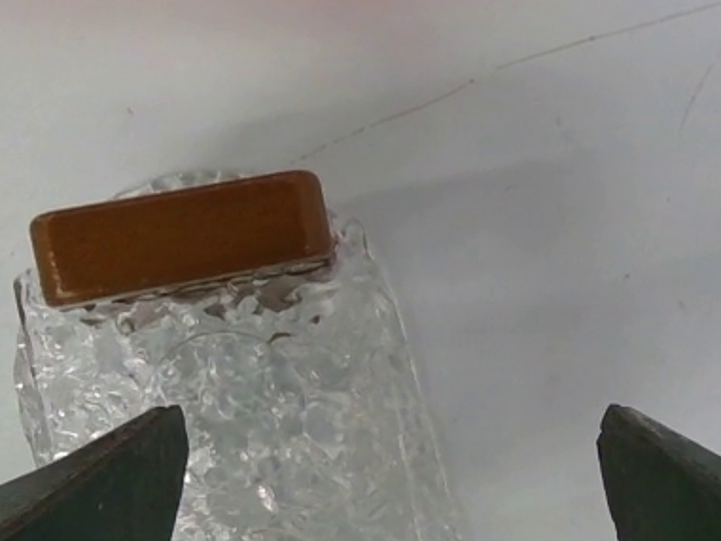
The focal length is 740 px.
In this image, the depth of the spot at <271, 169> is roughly 242 millimetres.
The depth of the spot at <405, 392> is 238 millimetres.
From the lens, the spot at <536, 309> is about 247 millimetres away.
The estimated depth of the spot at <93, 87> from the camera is 239 millimetres.
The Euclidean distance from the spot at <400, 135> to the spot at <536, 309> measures 73 millimetres.
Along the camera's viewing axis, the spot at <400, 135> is 249 millimetres out.
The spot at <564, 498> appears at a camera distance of 241 millimetres.
